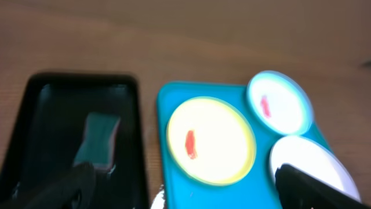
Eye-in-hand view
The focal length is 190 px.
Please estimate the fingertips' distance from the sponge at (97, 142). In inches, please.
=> 10.0in.
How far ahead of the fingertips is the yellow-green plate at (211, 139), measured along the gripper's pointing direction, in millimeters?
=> 249mm.
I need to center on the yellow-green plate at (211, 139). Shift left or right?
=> Right.
